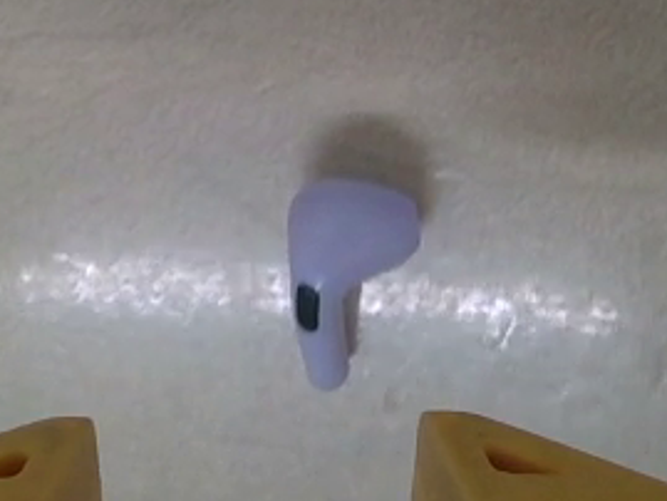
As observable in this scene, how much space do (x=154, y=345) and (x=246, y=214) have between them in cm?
2.8

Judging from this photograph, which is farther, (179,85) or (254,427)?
(254,427)

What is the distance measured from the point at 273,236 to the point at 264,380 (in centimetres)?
2.4

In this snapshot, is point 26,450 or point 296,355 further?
point 296,355

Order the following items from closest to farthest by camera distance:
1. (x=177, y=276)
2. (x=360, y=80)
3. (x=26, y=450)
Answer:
1. (x=26, y=450)
2. (x=360, y=80)
3. (x=177, y=276)

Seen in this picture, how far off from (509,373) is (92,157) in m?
0.064

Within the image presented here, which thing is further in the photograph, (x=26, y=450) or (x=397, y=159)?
(x=397, y=159)

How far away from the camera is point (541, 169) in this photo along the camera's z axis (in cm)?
12.0

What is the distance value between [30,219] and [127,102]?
0.026 meters

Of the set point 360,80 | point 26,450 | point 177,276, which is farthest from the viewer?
point 177,276

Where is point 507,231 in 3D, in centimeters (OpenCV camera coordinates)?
(2.2, -0.3, 12.5)

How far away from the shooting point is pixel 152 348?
147mm

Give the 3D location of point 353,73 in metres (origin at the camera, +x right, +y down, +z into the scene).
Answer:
(0.002, -0.022, 0.119)

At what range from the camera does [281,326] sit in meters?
0.140

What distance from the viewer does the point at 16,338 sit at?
0.152 meters

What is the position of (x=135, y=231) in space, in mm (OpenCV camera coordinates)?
(-28, -3, 137)

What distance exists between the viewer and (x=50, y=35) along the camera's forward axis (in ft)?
0.409

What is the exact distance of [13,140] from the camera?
0.134m

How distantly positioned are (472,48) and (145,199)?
0.050 meters

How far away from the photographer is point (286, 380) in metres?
0.144

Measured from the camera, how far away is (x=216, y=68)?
12.2 cm

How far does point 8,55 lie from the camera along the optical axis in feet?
0.418
